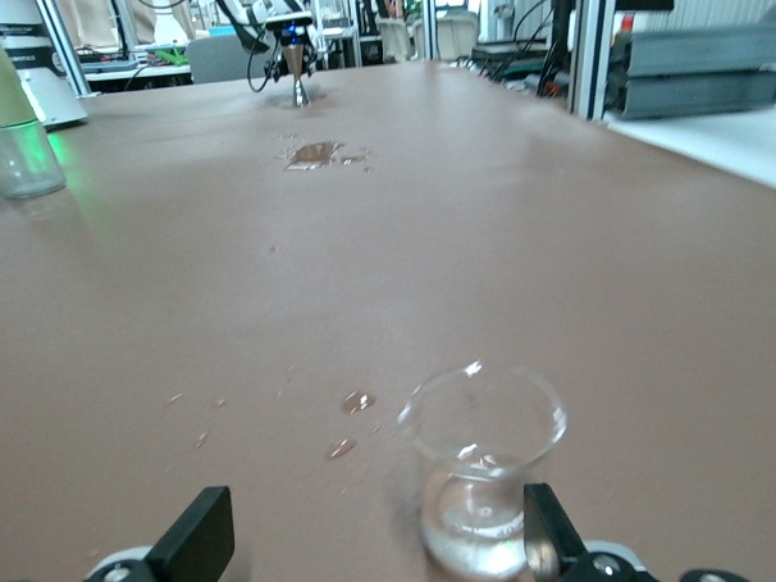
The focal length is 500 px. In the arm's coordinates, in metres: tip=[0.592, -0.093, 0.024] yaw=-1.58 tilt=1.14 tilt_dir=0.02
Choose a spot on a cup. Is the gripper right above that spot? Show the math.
Cup: pixel (482, 422)
Where the gripper would land: (390, 554)
Error right in the picture ≈ 0.042 m
Error up in the picture ≈ 0.065 m
Picture right, in the arm's axes = (cos(yaw), sin(yaw)) = (cos(-1.58), sin(-1.58)) = (-0.009, -1.000)
Picture up, in the arm's axes = (-sin(yaw), cos(yaw)) = (1.000, -0.009)
Move = error right × picture right + error up × picture up = 0.042 × (-0.009, -1.000) + 0.065 × (1.000, -0.009) = (0.065, -0.043) m
Target = tip + move = (0.592, -0.093) + (0.065, -0.043) = (0.657, -0.136) m
Length of the move = √(0.065² + (-0.043)²) = 0.078 m
Lined up (within 0.02 m)? 0.078 ≥ 0.02, so no
